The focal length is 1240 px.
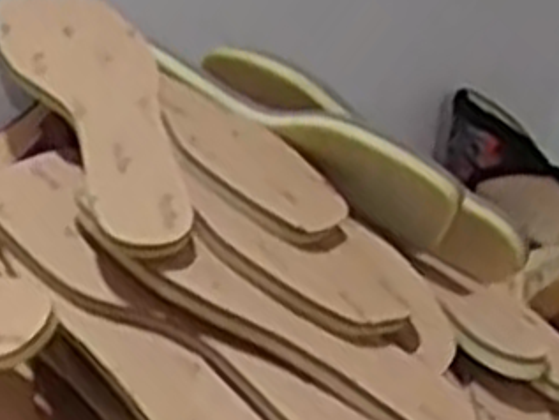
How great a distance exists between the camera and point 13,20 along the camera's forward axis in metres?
0.755

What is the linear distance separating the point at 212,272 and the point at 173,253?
0.029 m

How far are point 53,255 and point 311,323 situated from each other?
13.9 centimetres

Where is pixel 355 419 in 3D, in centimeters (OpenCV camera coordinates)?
(3.6, 10.1, 60.6)

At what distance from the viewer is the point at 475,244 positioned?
0.747 meters

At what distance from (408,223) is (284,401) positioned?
177mm

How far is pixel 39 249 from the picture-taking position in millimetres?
649

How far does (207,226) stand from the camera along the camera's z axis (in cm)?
65.5

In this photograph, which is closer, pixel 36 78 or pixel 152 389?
pixel 152 389

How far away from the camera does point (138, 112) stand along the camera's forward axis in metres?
0.705

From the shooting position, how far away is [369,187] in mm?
736

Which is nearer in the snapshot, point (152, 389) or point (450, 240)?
point (152, 389)

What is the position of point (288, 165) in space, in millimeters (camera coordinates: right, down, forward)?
(5, -26, 721)

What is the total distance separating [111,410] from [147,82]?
0.204 metres

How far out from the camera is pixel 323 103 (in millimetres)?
758

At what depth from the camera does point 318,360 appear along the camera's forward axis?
2.031ft

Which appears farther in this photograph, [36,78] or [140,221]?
[36,78]

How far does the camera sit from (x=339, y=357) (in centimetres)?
62.1

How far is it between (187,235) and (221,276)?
2.8cm

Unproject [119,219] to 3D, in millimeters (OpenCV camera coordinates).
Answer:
(-81, 5, 626)

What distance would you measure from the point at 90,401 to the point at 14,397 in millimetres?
41
